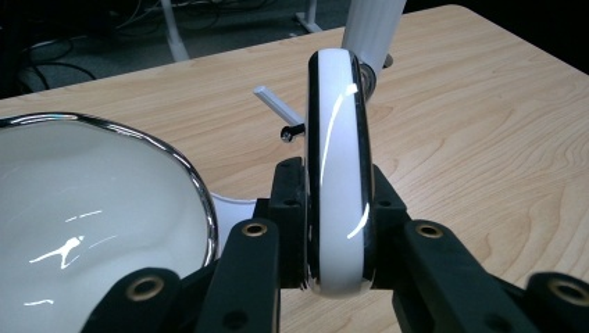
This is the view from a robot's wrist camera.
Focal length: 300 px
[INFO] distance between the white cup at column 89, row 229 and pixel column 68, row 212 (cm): 1.5
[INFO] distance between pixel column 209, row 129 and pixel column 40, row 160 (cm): 15.2
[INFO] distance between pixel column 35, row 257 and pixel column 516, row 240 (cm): 33.0
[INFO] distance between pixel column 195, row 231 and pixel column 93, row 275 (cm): 7.1
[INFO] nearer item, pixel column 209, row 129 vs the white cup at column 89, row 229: white cup at column 89, row 229
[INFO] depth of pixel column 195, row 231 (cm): 18.0
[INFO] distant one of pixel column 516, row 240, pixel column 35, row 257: pixel column 516, row 240
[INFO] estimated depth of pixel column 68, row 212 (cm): 17.2
